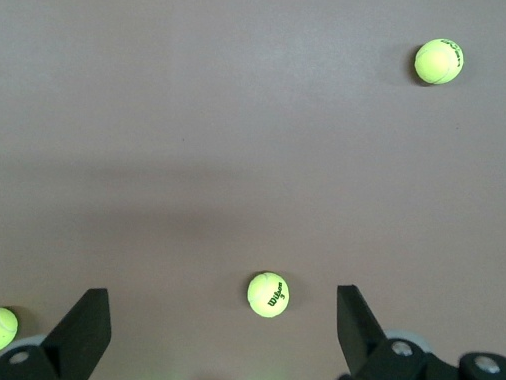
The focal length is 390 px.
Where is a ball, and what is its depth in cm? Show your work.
Position in the image: (439, 57)
Endpoints: (439, 39), (439, 83)
Size in the image = 83 - 39 = 44 px
True size ≈ 6.4 cm
Depth = focal length * true size / size in the image = 390 * 6.4 / 44 = 56.7 cm
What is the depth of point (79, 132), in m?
0.636
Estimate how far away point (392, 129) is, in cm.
63.3
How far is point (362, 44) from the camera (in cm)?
61.6
